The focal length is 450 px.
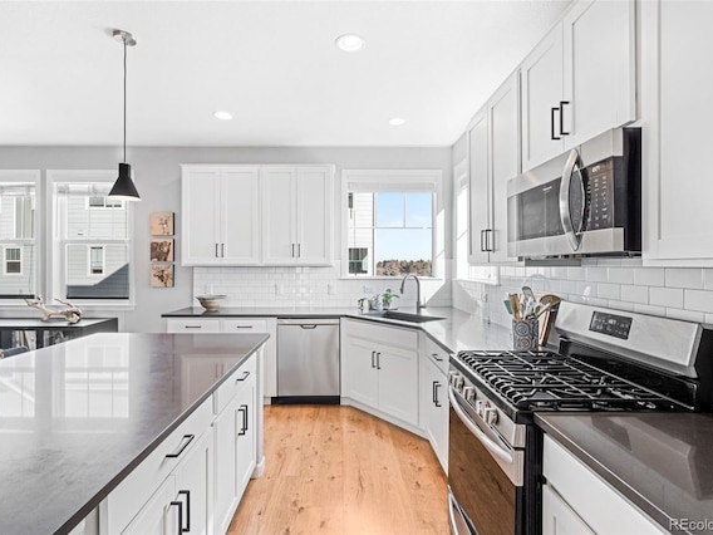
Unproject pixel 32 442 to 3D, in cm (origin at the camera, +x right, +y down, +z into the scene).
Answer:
(-77, 42, 107)

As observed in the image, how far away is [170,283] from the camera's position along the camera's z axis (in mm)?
4706

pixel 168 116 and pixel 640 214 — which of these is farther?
pixel 168 116

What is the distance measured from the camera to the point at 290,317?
4.13 meters

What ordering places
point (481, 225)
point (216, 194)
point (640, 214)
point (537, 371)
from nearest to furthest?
point (640, 214) → point (537, 371) → point (481, 225) → point (216, 194)

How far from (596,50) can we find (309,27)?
4.68 feet

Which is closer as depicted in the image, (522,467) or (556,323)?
(522,467)

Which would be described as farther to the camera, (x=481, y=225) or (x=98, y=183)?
(x=98, y=183)

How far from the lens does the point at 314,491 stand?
2594 millimetres

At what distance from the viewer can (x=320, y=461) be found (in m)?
2.99

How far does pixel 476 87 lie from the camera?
3163 mm

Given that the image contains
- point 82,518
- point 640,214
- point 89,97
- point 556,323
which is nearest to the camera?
point 82,518

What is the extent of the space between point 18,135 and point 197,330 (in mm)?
2574

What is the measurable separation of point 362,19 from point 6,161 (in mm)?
4403

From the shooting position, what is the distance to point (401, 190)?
4766 mm

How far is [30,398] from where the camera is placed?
4.60 feet

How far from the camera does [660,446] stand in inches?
42.8

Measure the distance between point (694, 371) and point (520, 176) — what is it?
1049 mm

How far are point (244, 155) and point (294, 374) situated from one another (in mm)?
2315

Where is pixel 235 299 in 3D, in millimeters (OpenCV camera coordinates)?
(-1269, 334, 4721)

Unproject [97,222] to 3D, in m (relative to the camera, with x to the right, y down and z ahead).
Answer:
(-2.75, -0.47, 4.76)

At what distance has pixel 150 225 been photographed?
4702mm

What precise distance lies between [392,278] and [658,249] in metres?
3.55
